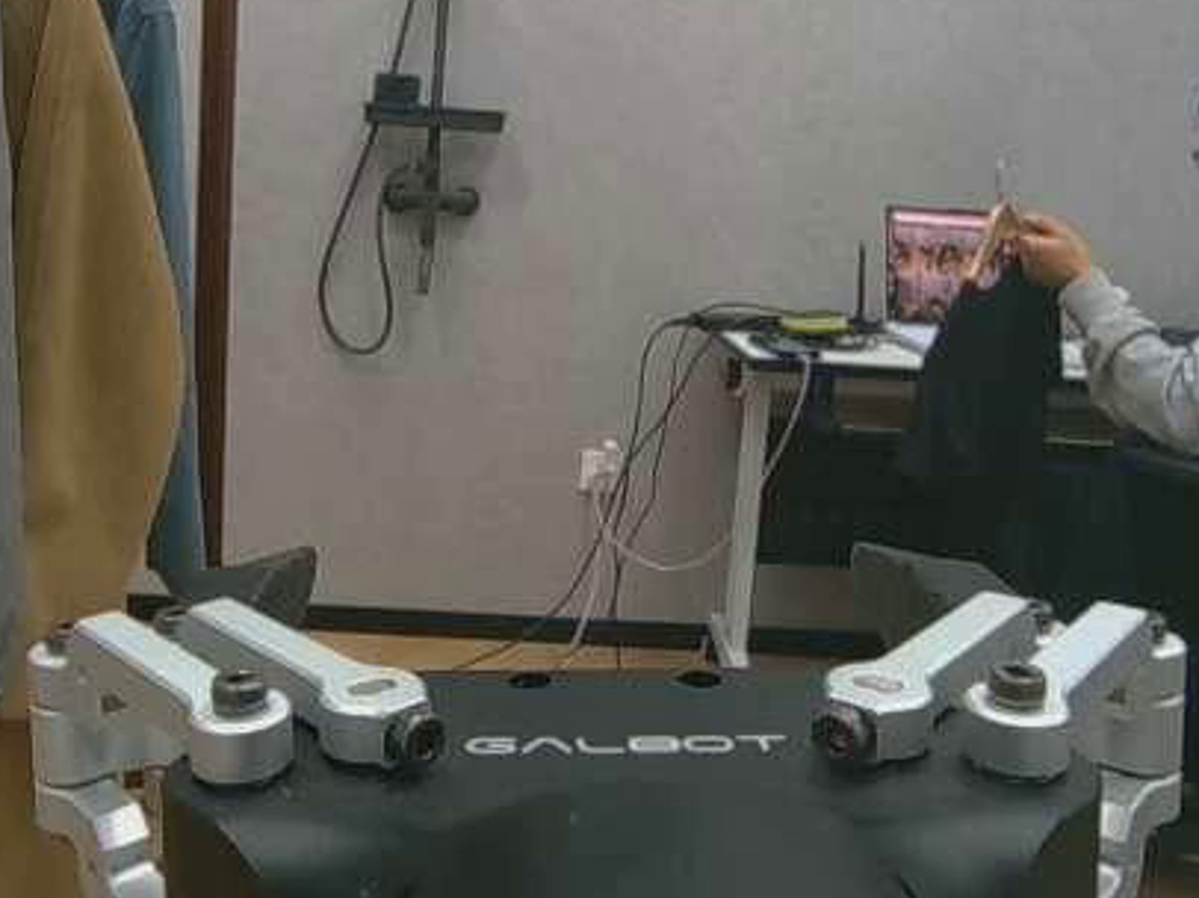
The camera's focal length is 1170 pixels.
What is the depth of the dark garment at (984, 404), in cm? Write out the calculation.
Actual size ≈ 30.8 cm
Endpoints: (963, 483), (1020, 272)
Size in pixels = √((1020 - 963)² + (483 - 272)²) = 219 px
Distance = focal length · actual size / size in pixels = 1170 · 30.8 / 219 = 164.5 cm
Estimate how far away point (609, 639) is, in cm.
247.3
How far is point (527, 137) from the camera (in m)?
2.37
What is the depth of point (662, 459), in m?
2.43
